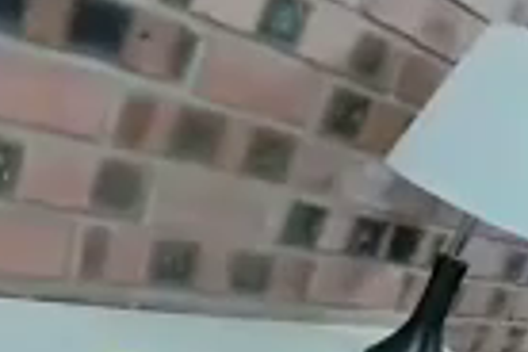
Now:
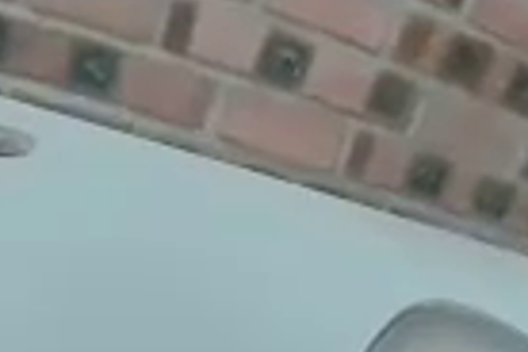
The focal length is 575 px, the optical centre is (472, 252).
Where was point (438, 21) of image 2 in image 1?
[160, 95]
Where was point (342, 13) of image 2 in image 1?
[50, 102]
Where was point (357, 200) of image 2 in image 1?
[100, 304]
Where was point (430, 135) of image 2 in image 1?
[169, 219]
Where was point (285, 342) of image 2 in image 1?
out of view
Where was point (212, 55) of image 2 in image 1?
out of view
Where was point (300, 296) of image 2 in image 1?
out of view
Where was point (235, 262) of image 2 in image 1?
out of view
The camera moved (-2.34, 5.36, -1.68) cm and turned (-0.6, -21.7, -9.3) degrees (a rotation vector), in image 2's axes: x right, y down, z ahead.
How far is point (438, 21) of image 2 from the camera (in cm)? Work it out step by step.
In image 1: (160, 95)
Lens distortion: too large to triangulate
Depth ≈ 50.6 cm
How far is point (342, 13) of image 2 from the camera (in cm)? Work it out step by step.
In image 1: (50, 102)
Lens distortion: too large to triangulate
Depth ≈ 47.8 cm
